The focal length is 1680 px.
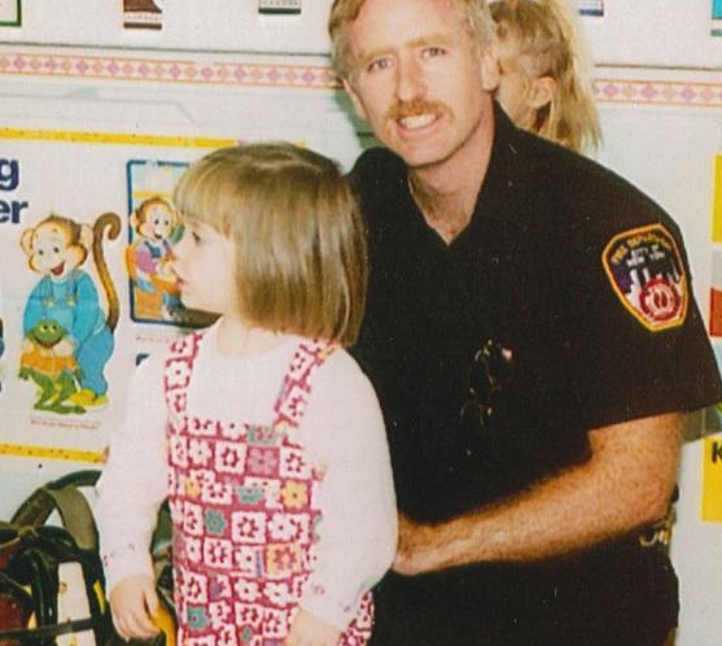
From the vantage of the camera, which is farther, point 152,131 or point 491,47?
point 152,131

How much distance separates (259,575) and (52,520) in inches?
33.1

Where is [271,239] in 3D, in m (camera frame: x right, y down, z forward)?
(-0.08, -0.08, 1.55)

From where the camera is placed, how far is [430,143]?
1688 millimetres

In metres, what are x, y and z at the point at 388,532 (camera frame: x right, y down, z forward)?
(0.03, 0.20, 1.57)

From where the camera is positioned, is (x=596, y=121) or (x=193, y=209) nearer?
(x=193, y=209)

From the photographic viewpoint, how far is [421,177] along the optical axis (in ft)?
5.73

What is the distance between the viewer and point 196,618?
1.61 metres

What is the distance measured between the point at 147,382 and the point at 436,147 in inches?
14.7

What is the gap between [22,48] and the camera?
2.08m

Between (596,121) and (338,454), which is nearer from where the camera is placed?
(338,454)

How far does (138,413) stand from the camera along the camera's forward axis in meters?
1.61

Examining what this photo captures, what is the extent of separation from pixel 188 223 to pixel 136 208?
529 mm

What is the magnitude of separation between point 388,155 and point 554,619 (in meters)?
0.52

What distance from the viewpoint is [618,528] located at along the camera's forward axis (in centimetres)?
170

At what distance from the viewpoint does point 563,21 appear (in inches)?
74.0

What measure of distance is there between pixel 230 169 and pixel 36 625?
631 millimetres

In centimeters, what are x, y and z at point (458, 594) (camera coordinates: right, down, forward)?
(10, 28, 176)

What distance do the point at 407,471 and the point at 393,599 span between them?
138 mm

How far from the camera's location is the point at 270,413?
1.55 meters

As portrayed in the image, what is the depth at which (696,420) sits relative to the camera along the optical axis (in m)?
2.06
